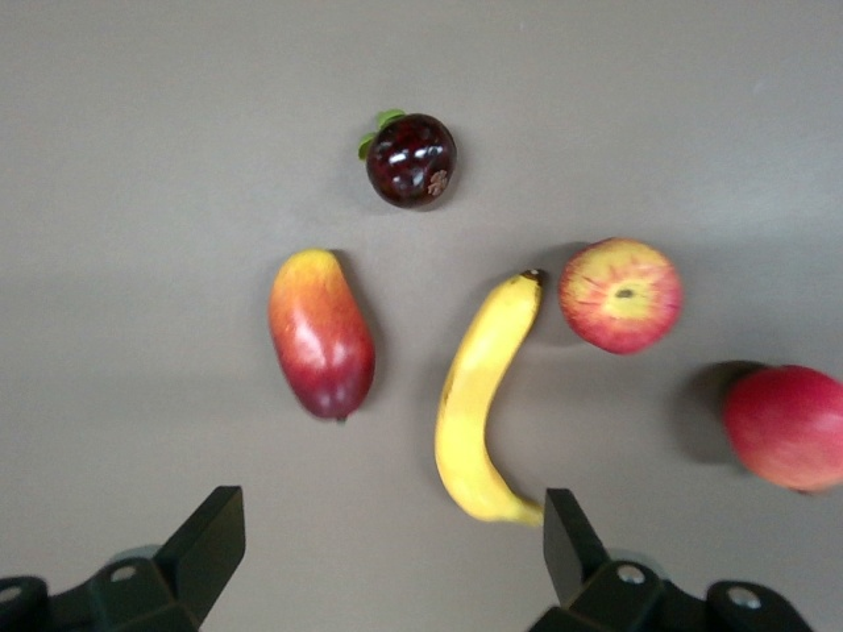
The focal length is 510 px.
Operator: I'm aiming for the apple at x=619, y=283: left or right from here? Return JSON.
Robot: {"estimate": "right"}
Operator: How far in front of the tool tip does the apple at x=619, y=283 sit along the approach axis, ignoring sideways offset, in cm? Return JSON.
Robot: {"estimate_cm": 15.0}
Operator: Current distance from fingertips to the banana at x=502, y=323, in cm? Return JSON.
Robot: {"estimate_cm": 19.9}
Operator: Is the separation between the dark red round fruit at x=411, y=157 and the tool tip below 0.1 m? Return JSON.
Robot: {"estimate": false}
